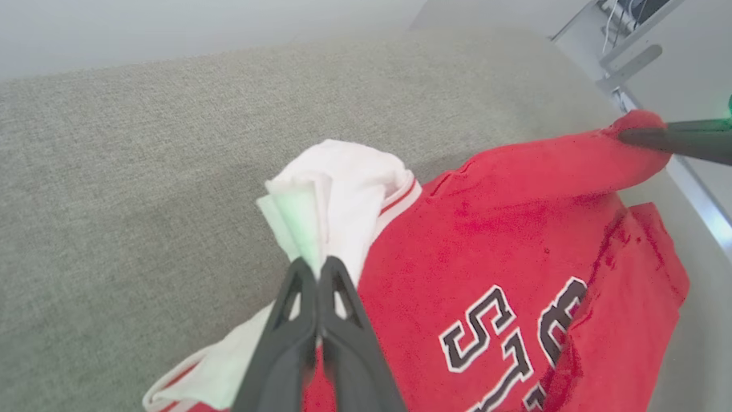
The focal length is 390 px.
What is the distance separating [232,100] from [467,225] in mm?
202

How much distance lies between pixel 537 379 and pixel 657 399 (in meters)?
0.140

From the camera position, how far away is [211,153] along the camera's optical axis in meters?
0.247

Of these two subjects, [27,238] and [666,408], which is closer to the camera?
[27,238]

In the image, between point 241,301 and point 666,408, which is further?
point 666,408

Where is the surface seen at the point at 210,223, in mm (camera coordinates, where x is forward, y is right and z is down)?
(220, -90, 10)

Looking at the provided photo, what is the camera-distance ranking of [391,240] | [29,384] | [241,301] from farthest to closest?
[391,240]
[241,301]
[29,384]

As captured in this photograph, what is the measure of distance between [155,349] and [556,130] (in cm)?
45.9

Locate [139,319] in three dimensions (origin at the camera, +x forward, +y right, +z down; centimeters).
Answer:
(17.7, -10.7, 5.4)

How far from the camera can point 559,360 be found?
0.292 meters

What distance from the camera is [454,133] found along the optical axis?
380 millimetres

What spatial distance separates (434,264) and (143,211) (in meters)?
0.193

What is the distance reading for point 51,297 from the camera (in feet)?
0.540

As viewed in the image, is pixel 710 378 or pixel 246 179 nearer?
pixel 246 179

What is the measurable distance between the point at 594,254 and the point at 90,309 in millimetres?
387

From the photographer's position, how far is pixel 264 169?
25.8 cm

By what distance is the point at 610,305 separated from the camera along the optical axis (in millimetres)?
327

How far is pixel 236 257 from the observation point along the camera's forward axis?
216 mm

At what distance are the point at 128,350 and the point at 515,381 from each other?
232 mm

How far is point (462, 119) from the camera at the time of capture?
1.314 ft

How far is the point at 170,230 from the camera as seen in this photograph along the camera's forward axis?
0.680ft

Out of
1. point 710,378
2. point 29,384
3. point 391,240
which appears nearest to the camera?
point 29,384

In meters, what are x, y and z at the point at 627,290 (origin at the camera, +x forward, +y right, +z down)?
(0.348, 0.217, 0.070)
